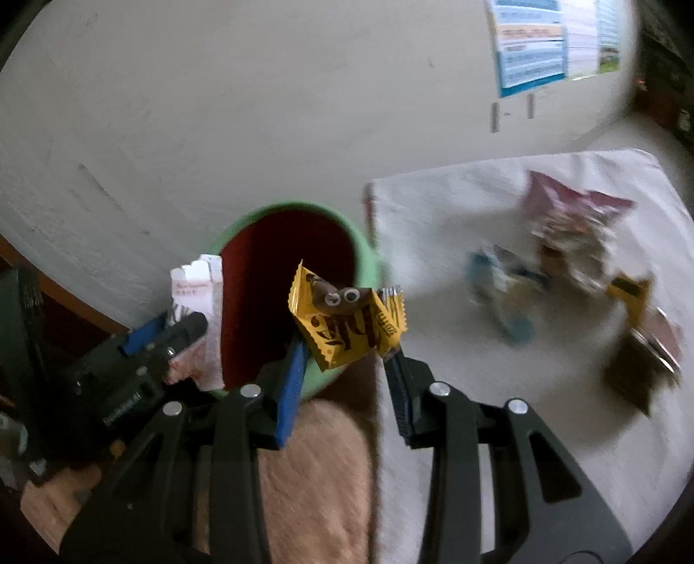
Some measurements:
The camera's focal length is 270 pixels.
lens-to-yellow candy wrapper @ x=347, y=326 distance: 110 mm
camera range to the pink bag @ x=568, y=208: 180 mm
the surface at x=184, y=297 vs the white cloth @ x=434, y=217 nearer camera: The surface at x=184, y=297
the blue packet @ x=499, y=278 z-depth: 165 mm
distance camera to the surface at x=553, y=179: 194 mm
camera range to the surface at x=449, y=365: 191 mm
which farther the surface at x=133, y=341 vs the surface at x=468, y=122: The surface at x=468, y=122
